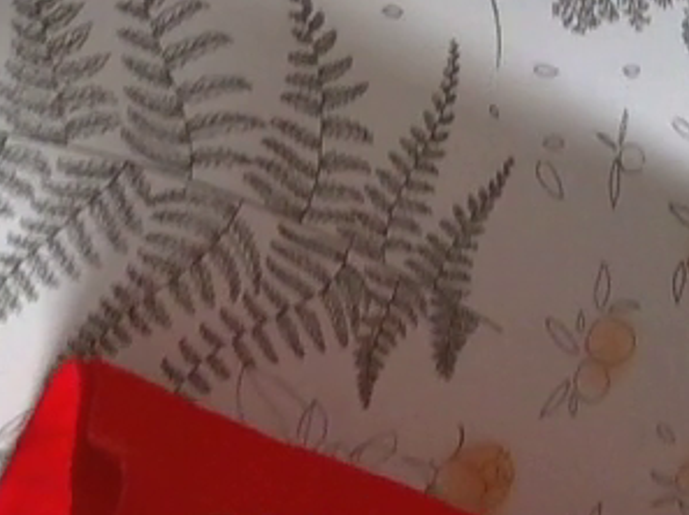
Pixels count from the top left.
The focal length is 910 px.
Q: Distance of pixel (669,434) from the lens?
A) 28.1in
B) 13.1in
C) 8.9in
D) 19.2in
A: C
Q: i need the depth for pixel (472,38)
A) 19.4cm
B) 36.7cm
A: A
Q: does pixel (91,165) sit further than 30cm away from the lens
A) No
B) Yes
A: A
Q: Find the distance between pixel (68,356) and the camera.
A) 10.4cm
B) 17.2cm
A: B
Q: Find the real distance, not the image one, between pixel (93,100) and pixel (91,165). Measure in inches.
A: 0.5in
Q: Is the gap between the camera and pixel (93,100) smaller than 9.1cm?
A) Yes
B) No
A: B
